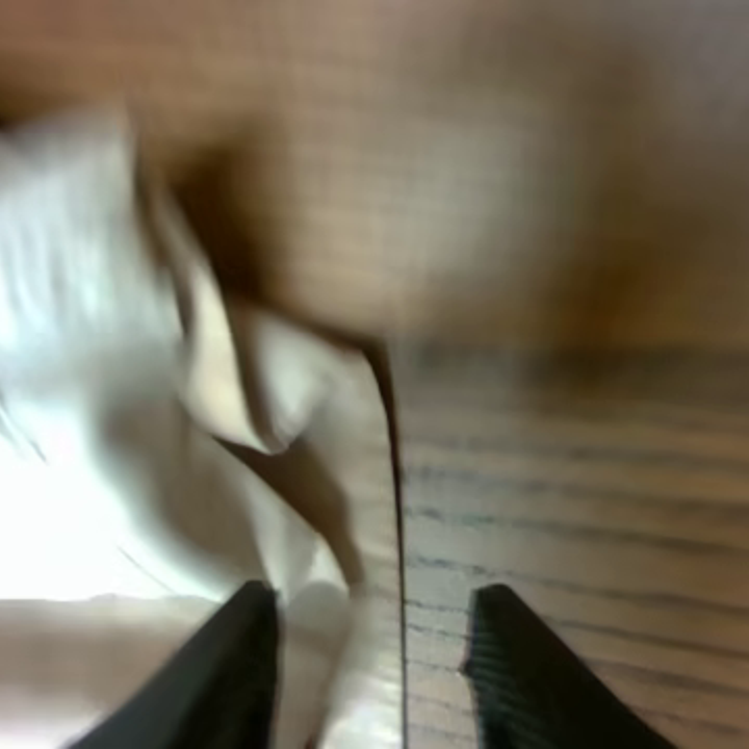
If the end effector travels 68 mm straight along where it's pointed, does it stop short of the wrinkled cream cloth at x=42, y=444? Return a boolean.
False
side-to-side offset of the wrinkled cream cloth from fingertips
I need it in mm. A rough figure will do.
Left 70 mm
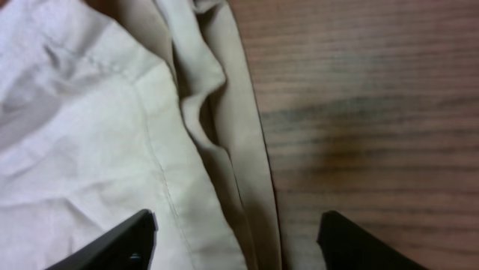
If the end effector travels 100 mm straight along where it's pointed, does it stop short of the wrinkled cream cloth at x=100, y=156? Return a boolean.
False
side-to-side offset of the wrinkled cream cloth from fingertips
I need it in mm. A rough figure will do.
Left 97 mm
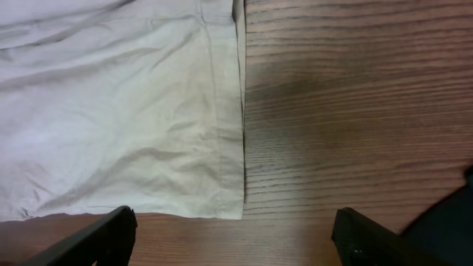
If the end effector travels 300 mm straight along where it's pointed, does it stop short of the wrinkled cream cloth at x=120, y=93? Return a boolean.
False
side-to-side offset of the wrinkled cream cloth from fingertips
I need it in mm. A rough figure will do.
Left 130 mm
